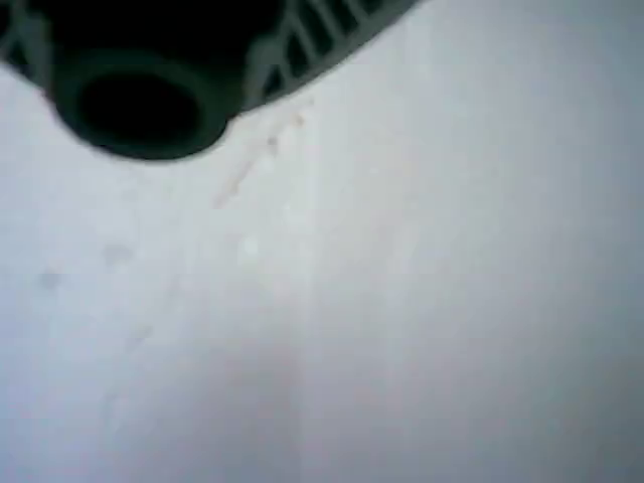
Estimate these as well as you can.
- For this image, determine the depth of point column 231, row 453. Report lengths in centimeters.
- 23 centimeters or so.
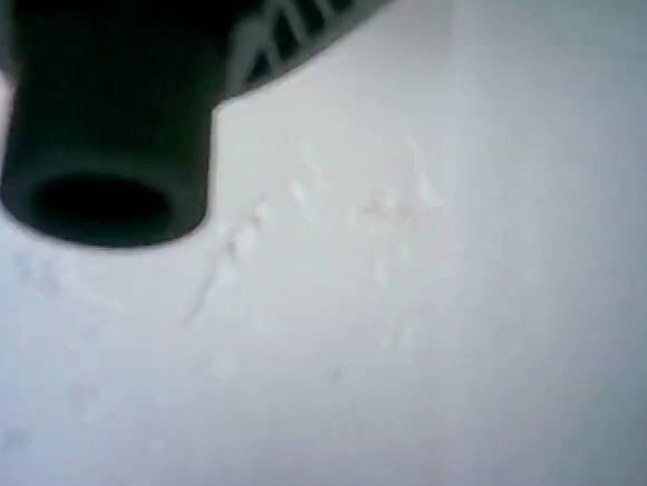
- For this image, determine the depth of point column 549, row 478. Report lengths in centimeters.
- 26 centimeters or so.
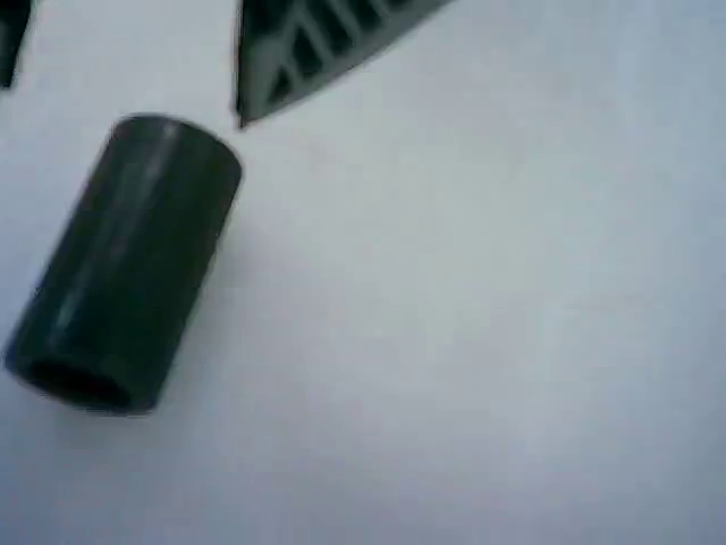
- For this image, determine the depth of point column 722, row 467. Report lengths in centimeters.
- 21 centimeters or so.
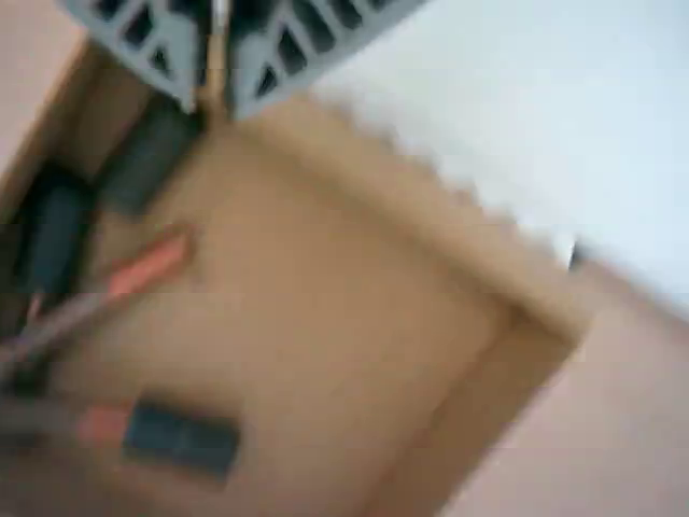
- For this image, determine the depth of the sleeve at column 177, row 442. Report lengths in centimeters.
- 24 centimeters or so.
